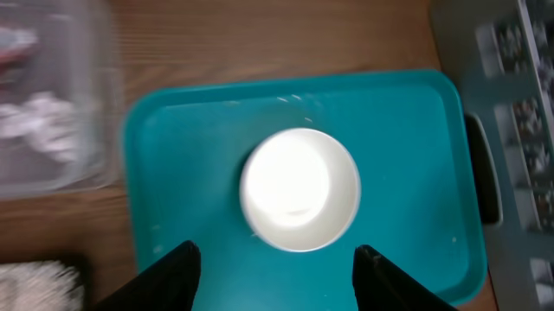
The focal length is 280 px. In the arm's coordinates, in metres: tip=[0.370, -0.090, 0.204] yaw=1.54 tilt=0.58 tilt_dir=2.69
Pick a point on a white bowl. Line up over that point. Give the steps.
White bowl: at (300, 188)
Where the gripper would land: (225, 201)
Offset right in the picture ≈ 0.083 m
Offset up in the picture ≈ 0.014 m
Picture right, in the arm's axes = (cos(yaw), sin(yaw)) = (cos(1.54), sin(1.54)) = (0.031, 1.000)
Picture up, in the arm's axes = (-sin(yaw), cos(yaw)) = (-1.000, 0.031)
Move = offset right × picture right + offset up × picture up = 0.083 × (0.031, 1.000) + 0.014 × (-1.000, 0.031) = (-0.011, 0.083) m
Goal = tip + move = (0.370, -0.090) + (-0.011, 0.083) = (0.359, -0.007) m
Distance to move = √((-0.011)² + 0.083²) = 0.084 m
Lined up already (within 0.02 m)? 0.084 ≥ 0.02, so no
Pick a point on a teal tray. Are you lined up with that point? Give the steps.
Teal tray: at (391, 113)
Where the gripper would land: (225, 201)
Offset right in the picture ≈ 0.208 m
Offset up in the picture ≈ 0.109 m
Picture right, in the arm's axes = (cos(yaw), sin(yaw)) = (cos(1.54), sin(1.54)) = (0.031, 1.000)
Picture up, in the arm's axes = (-sin(yaw), cos(yaw)) = (-1.000, 0.031)
Move = offset right × picture right + offset up × picture up = 0.208 × (0.031, 1.000) + 0.109 × (-1.000, 0.031) = (-0.103, 0.211) m
Goal = tip + move = (0.370, -0.090) + (-0.103, 0.211) = (0.267, 0.121) m
Distance to move = √((-0.103)² + 0.211²) = 0.235 m
Lined up (within 0.02 m)? 0.235 ≥ 0.02, so no
